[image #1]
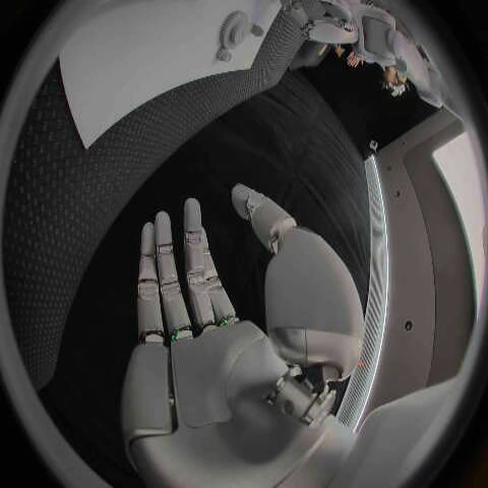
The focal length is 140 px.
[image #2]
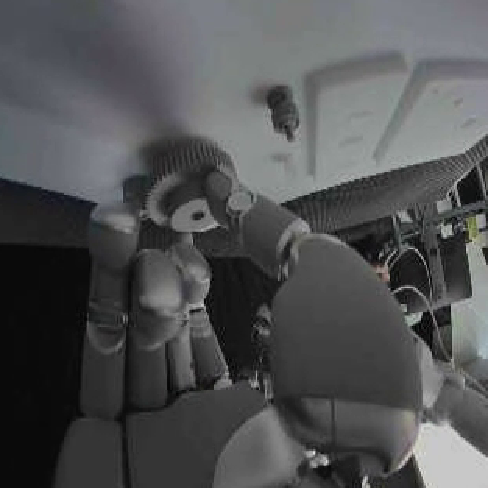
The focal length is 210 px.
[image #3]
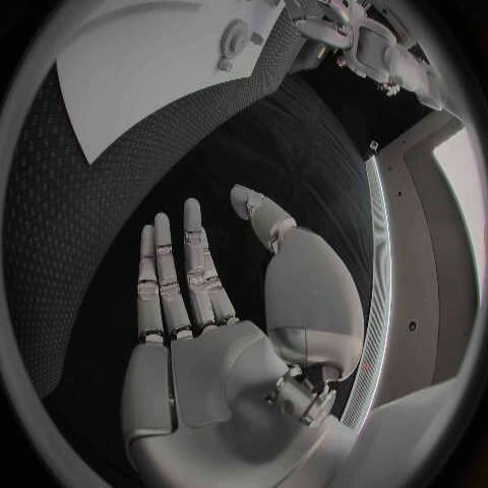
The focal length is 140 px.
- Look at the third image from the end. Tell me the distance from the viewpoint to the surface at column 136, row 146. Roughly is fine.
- 0.15 m
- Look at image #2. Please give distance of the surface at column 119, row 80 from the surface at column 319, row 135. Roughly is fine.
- 0.11 m
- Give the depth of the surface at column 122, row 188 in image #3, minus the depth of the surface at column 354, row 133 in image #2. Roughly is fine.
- 0.03 m
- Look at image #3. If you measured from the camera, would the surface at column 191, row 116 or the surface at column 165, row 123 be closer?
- the surface at column 165, row 123
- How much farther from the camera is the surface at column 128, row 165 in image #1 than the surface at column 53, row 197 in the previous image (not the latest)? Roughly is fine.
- 0.05 m
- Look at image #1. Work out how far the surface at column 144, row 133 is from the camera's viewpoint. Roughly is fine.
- 0.15 m
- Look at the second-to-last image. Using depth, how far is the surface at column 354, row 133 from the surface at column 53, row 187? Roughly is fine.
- 0.20 m
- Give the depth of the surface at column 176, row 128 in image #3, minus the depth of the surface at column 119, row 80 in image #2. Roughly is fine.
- 0.13 m
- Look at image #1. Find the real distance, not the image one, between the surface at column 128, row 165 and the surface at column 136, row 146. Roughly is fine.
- 0.03 m
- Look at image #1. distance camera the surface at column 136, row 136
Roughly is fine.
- 0.14 m
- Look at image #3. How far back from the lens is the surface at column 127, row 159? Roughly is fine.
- 0.14 m
